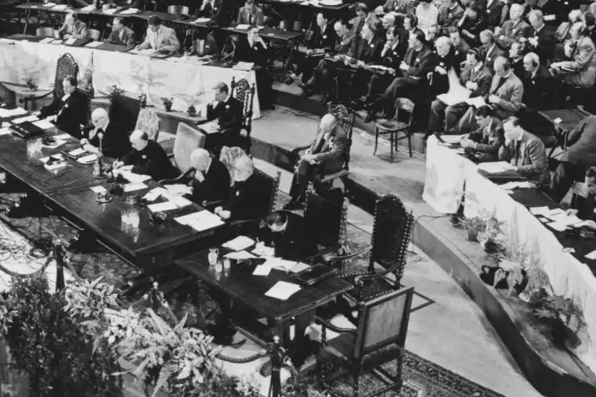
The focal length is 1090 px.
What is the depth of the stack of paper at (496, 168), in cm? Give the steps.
Endpoints: (478, 169), (513, 166)
Physical size: about 32.5 cm
Size in the image = sqrt((513 - 478)^2 + (169 - 166)^2) = 35 px
Distance = focal length * physical size / size in the image = 1090 * 32.5 / 35 = 1012.1 cm
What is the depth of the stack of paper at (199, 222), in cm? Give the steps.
Endpoints: (174, 220), (224, 222)
Physical size: about 40.1 cm
Size in the image = sqrt((224 - 174)^2 + (222 - 220)^2) = 50 px
Distance = focal length * physical size / size in the image = 1090 * 40.1 / 50 = 874.2 cm
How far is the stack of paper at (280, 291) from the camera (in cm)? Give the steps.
Endpoints: (265, 294), (301, 287)
Physical size: about 25.6 cm
Size in the image = sqrt((301 - 265)^2 + (294 - 287)^2) = 37 px
Distance = focal length * physical size / size in the image = 1090 * 25.6 / 37 = 754.2 cm
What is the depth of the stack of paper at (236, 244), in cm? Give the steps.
Endpoints: (222, 245), (255, 241)
Physical size: about 25.8 cm
Size in the image = sqrt((255 - 222)^2 + (245 - 241)^2) = 33 px
Distance = focal length * physical size / size in the image = 1090 * 25.8 / 33 = 852.2 cm
